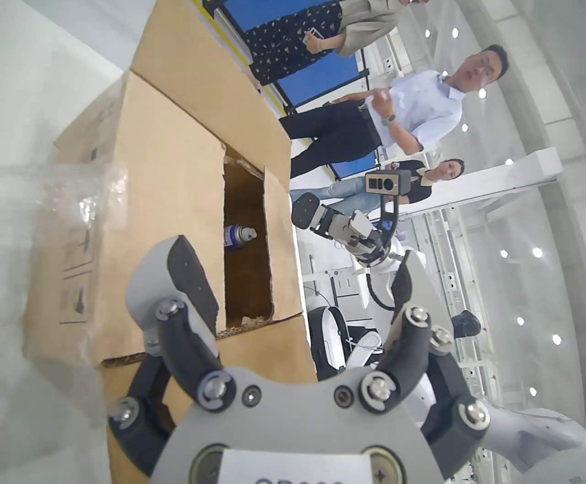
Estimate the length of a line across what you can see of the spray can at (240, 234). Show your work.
True size ≈ 3.9 cm
Opposite edges: (240, 224), (240, 247)
Size in the image = 247 − 224 = 23 px
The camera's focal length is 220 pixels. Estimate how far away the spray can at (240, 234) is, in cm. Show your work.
Depth = focal length × true size ÷ size in the image = 220 × 3.9 ÷ 23 = 37.3 cm
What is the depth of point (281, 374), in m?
0.28
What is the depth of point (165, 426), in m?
0.07
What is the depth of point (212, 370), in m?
0.07
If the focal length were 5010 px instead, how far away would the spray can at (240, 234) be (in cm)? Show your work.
Depth = focal length × true size ÷ size in the image = 5010 × 3.9 ÷ 23 = 849.5 cm
